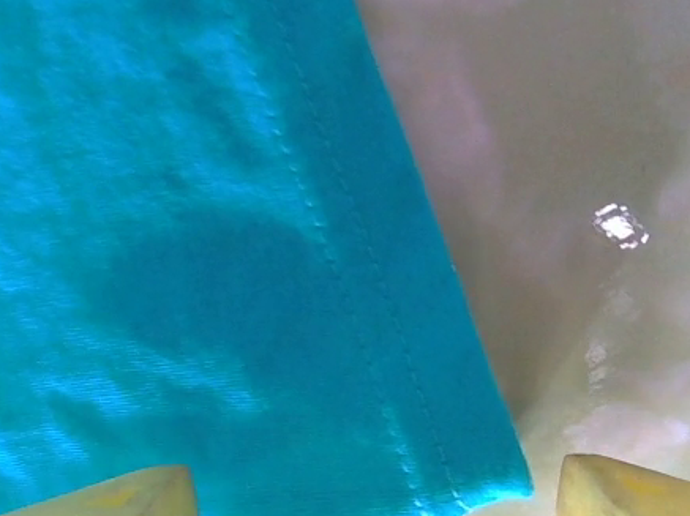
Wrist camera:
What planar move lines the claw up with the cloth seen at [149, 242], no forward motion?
Left 0.036 m; up 0.032 m.
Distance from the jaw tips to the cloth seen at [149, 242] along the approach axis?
0.020 m.
